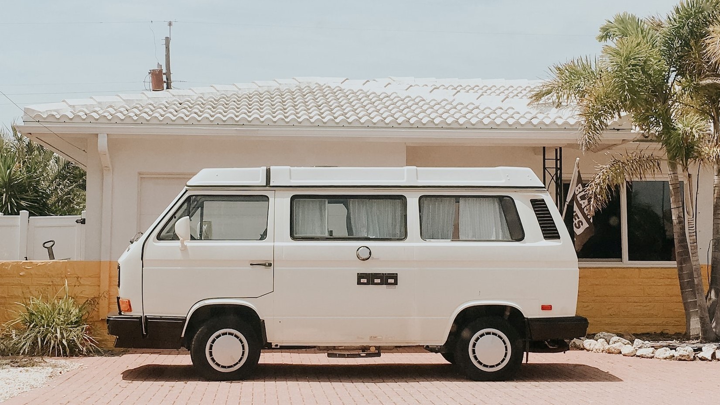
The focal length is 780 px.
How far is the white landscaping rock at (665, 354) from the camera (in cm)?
1010.9
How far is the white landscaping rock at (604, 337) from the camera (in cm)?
1106.2
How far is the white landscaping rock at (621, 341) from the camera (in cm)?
1077.3
